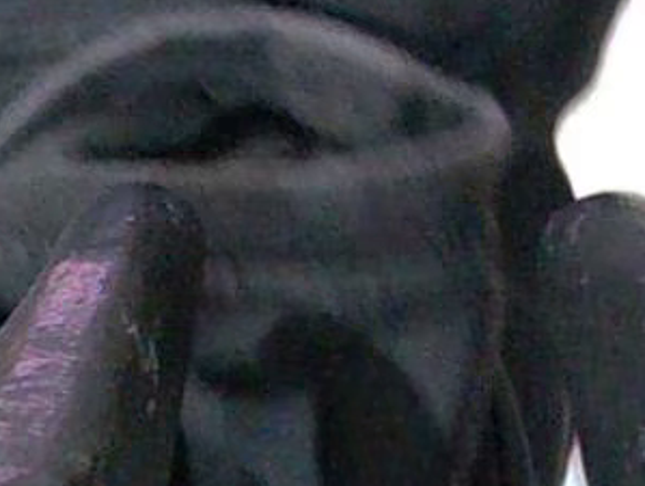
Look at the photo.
- Which is further into the scene, pixel (39,344) or pixel (423,366)?
= pixel (423,366)
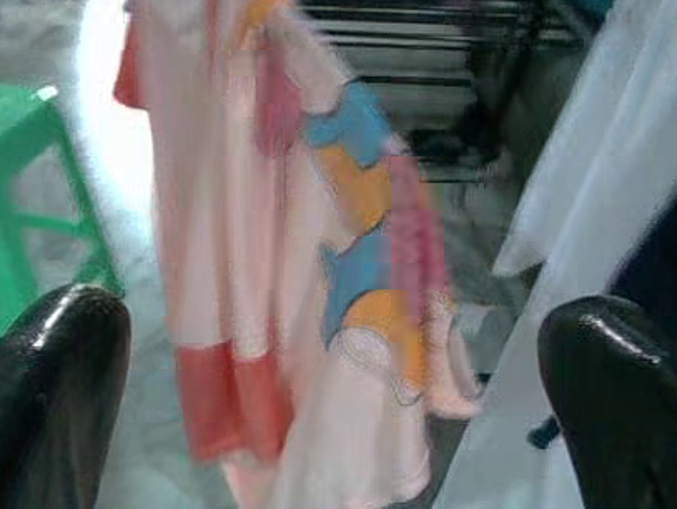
- Which is further into the scene, pixel (256,232) or pixel (20,102)?
= pixel (20,102)
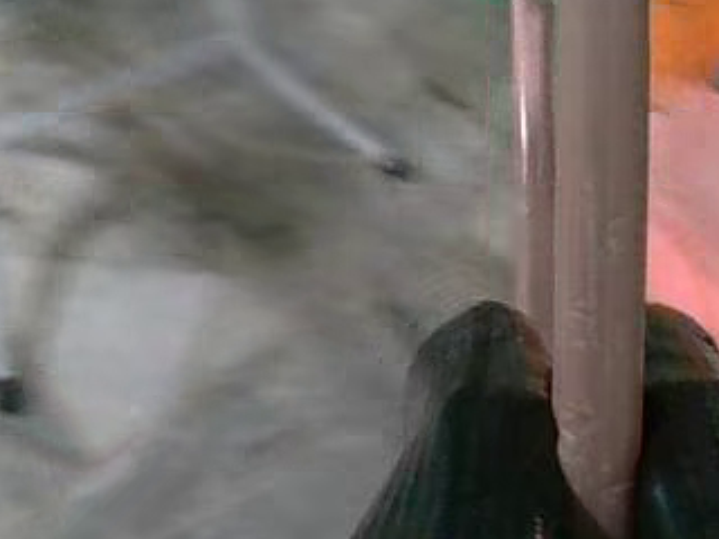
- Which is further into the scene, pixel (535,513) or pixel (129,286)?
= pixel (129,286)
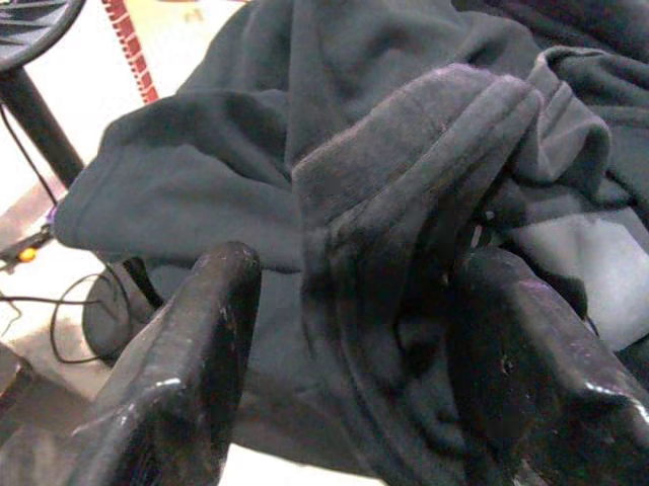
- Which is further into the scene, pixel (259,158) or pixel (594,224)?
= pixel (259,158)
